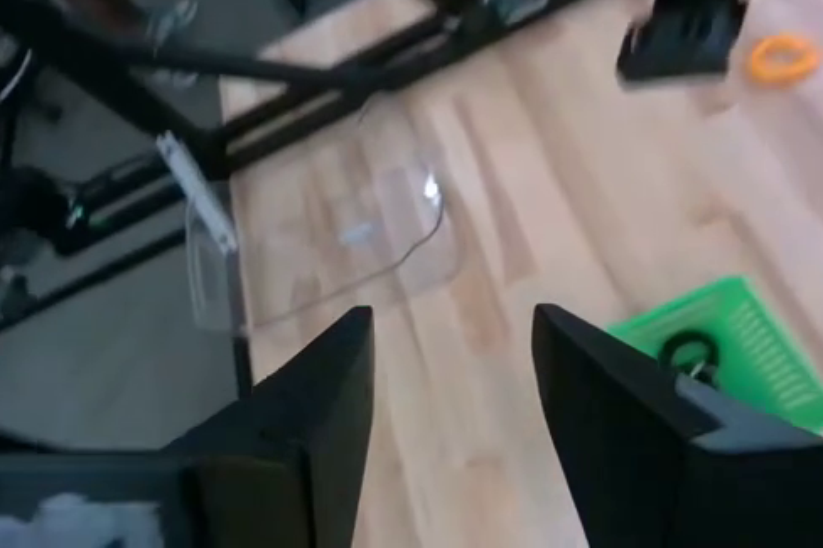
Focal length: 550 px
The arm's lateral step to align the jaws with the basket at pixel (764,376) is 24.5 cm to the right.
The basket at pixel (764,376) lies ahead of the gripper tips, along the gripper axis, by 24.0 cm.
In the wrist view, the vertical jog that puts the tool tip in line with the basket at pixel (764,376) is 17.5 cm down.
